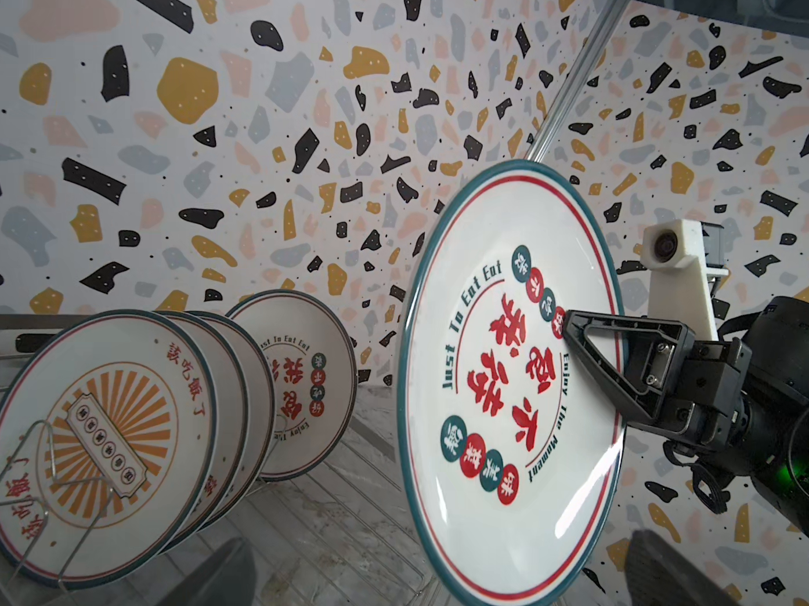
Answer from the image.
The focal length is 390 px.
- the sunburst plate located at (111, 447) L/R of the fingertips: Left.
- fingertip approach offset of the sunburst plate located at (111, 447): 16 centimetres.
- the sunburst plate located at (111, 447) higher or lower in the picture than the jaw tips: Higher.
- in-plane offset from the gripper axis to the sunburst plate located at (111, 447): Left 23 centimetres, down 10 centimetres.
